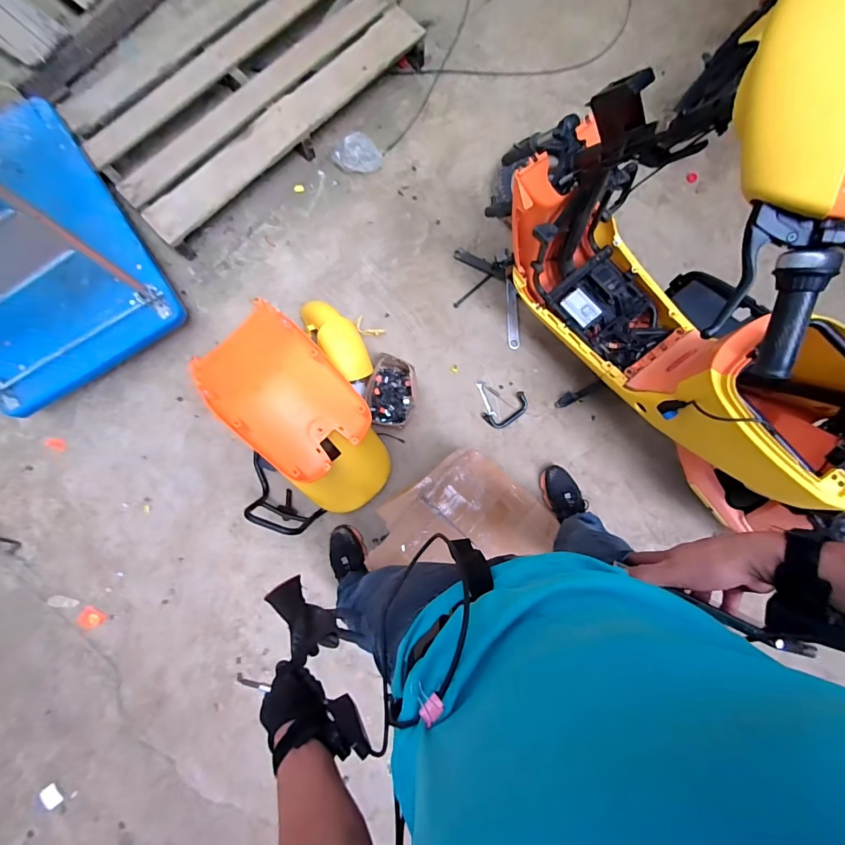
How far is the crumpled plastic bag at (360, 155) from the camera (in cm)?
138.4
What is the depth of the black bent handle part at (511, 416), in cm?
128.6
